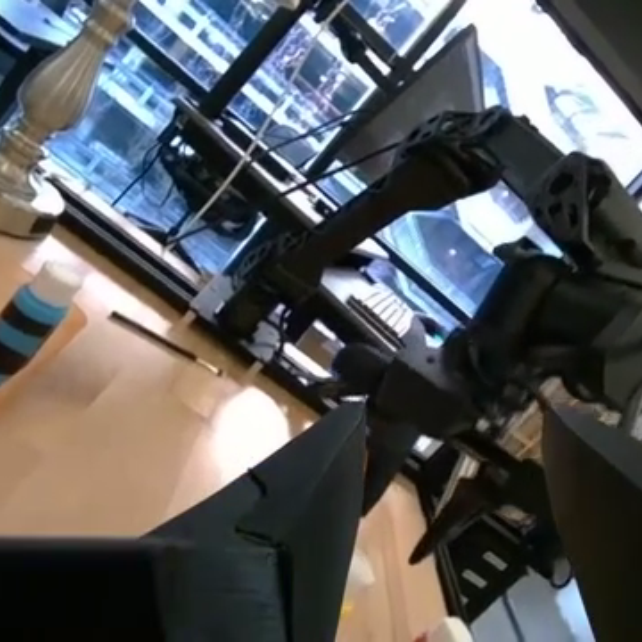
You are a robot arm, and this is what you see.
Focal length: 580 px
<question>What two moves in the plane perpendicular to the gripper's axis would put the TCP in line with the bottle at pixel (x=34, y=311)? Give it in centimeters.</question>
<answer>It's 26.1 centimeters to the left and 6.8 centimeters down in the gripper's frame.</answer>
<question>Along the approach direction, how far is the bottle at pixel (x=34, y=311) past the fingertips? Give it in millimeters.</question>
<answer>Around 275 millimeters forward.</answer>
